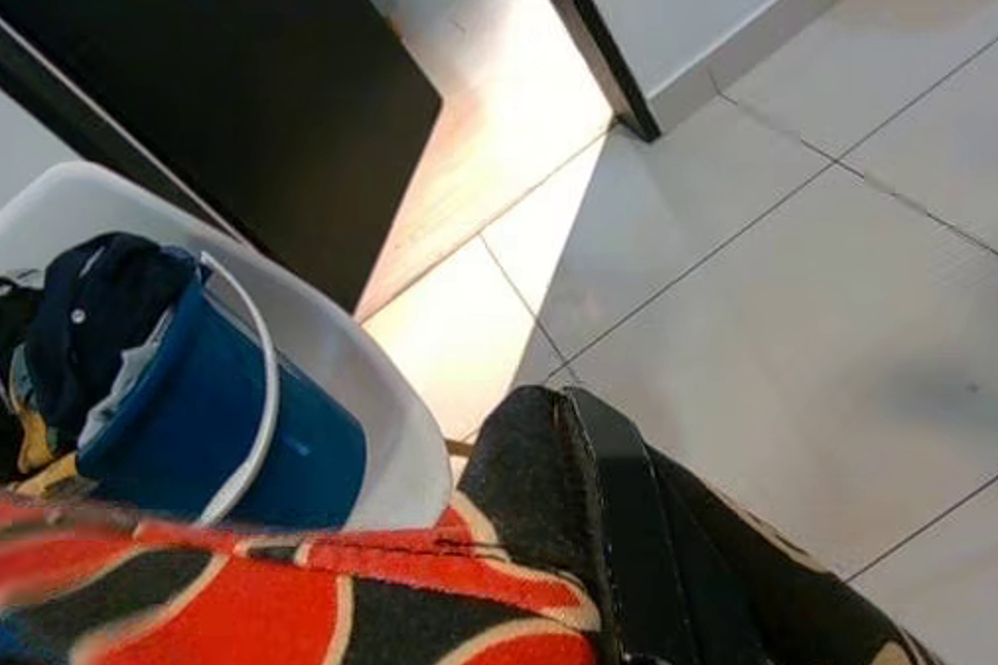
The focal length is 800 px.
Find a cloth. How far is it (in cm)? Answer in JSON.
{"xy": [111, 285], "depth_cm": 72.3}
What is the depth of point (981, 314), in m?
0.905
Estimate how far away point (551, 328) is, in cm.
126.7
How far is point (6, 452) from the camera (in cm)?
70.4
